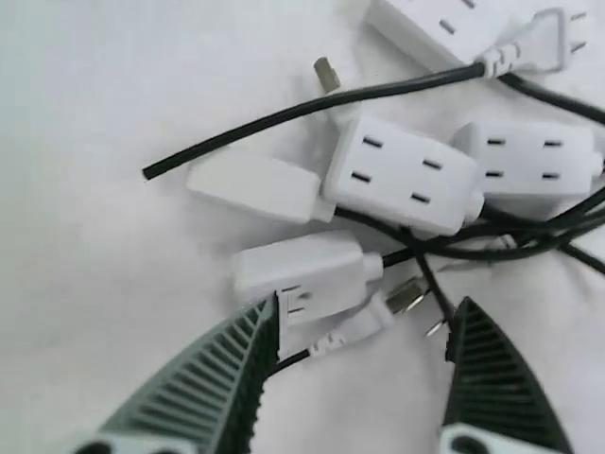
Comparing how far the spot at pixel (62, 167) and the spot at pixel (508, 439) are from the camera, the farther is the spot at pixel (62, 167).
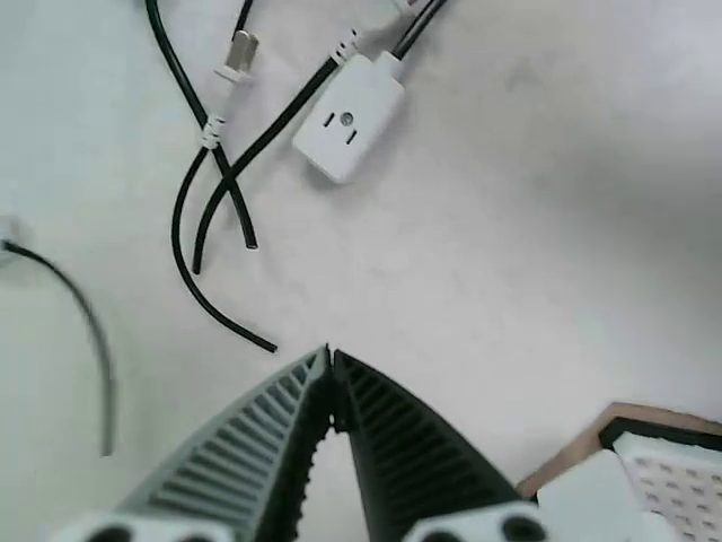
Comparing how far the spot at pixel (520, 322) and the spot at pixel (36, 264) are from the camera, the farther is the spot at pixel (36, 264).
